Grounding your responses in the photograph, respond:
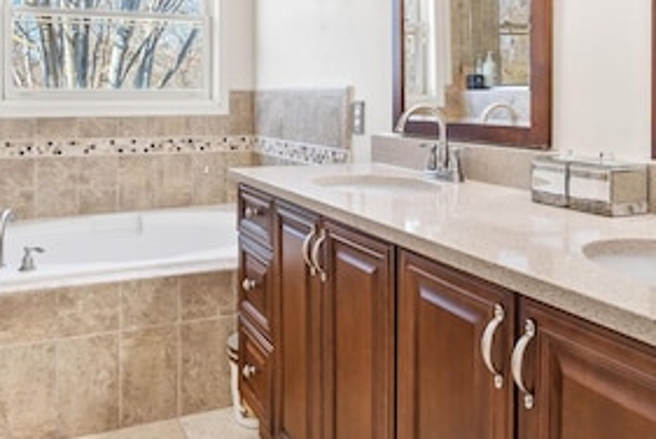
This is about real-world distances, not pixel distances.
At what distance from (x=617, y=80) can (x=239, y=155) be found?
85.3 inches

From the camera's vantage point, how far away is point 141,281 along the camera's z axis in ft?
6.76

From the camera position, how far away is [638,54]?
135cm

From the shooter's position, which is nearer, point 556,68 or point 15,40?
point 556,68

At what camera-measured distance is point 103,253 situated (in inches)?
109

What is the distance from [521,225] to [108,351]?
4.87 feet

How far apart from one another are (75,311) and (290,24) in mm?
1651

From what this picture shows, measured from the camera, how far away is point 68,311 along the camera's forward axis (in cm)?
195

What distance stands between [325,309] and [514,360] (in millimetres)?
599

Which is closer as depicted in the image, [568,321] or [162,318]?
[568,321]

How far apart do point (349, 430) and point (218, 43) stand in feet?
7.52

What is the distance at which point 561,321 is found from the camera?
0.90 metres

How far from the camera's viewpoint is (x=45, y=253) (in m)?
2.56

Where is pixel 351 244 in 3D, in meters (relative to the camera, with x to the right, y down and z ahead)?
(0.04, 0.04, 1.35)

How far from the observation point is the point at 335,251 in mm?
1421

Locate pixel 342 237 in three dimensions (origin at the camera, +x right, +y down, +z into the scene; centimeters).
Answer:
(2, 3, 138)

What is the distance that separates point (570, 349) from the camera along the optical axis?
0.89 m

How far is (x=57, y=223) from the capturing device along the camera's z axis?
2.72 metres

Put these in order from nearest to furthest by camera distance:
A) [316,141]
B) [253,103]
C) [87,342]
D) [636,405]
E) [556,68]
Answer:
[636,405], [556,68], [87,342], [316,141], [253,103]

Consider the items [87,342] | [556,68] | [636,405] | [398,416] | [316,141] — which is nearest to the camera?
[636,405]

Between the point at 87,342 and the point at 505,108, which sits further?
the point at 87,342

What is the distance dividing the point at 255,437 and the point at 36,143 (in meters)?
1.75

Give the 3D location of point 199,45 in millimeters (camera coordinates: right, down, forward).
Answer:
(-743, -997, 3083)
